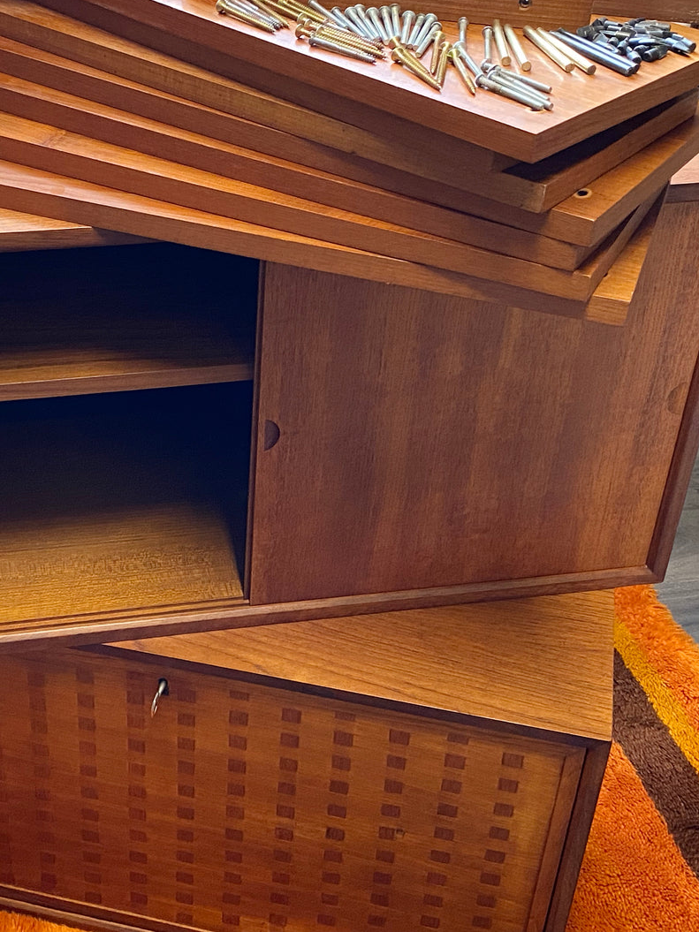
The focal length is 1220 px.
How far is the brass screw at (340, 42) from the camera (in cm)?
76.9
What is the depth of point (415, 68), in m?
0.742
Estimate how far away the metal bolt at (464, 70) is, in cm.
75.0
